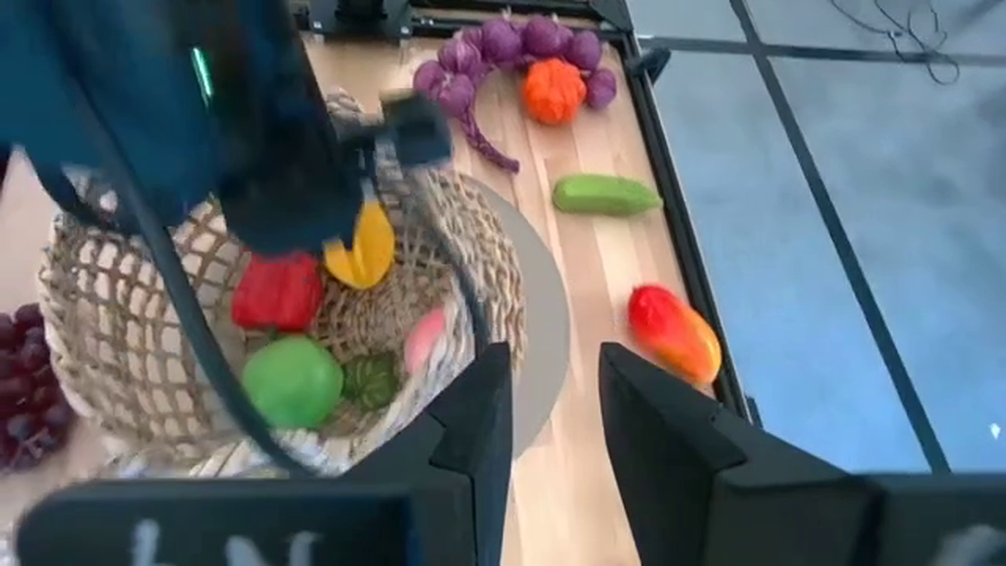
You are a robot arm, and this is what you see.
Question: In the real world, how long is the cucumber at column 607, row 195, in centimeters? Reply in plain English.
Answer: The longest side of the cucumber at column 607, row 195 is approximately 13.2 centimetres.

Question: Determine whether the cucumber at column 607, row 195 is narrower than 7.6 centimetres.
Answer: yep

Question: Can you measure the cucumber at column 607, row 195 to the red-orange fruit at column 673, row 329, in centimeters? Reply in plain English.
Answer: The straight-line distance between the cucumber at column 607, row 195 and the red-orange fruit at column 673, row 329 is 17.4 centimetres.

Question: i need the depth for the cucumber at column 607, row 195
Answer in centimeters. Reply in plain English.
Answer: In camera coordinates, the cucumber at column 607, row 195 has a depth of 59.9 centimetres.

